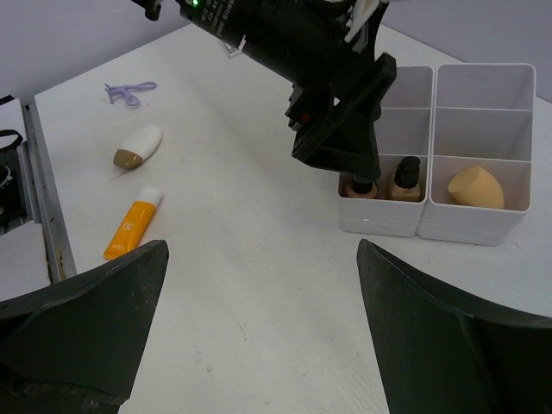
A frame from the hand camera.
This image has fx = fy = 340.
Q1. Is the orange tube at (x=134, y=223) neither right of the centre nor in the exact middle of the photo?
A1. yes

Q2. Looking through the wrist camera, on which side of the gripper would you not find the white cap at (x=152, y=196): right or left?
A2. right

Q3. To find the white cap at (x=152, y=196) in a copy of this photo rotated 180 degrees, should you look on the left or right?
A3. right

